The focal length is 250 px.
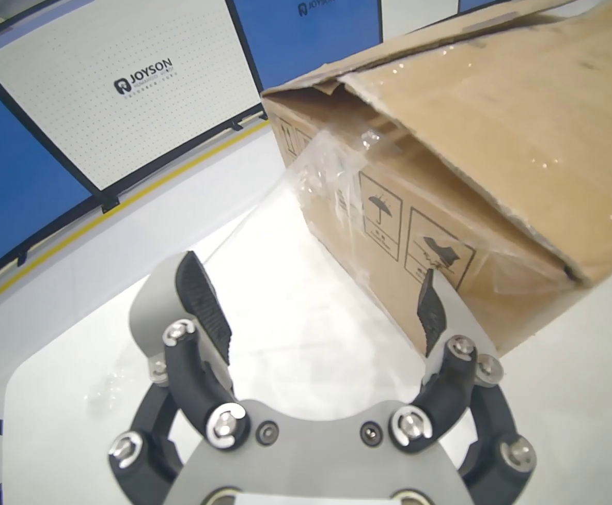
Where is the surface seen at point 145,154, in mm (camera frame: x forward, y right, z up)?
(1865, -1195, 729)

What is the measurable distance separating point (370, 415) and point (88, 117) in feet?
7.33

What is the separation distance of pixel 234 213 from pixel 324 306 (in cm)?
131.8

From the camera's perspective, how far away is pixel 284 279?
28.8 centimetres

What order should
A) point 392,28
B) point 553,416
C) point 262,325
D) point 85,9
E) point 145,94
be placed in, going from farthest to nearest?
point 392,28, point 145,94, point 85,9, point 262,325, point 553,416

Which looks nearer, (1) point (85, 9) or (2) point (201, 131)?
(1) point (85, 9)

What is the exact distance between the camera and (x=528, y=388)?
0.17m

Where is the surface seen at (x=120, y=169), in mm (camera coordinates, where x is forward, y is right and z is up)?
(1814, -1350, 607)

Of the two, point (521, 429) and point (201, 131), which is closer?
point (521, 429)

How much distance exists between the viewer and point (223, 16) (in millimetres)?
1678

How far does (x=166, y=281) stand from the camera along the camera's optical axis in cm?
9.3

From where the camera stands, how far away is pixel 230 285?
30.1 cm

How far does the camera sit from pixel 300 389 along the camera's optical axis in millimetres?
211

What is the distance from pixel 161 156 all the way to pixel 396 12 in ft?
8.87

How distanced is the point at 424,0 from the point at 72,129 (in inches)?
138.06

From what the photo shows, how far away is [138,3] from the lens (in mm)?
1393

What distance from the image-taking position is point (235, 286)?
0.976ft

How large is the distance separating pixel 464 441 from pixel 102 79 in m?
2.25

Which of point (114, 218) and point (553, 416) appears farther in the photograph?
point (114, 218)

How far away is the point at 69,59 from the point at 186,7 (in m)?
0.77

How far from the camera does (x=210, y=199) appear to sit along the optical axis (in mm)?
1608

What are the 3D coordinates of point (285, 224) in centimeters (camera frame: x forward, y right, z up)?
(34.3, -2.8, 3.9)

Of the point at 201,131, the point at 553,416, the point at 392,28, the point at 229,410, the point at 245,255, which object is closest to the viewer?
the point at 229,410
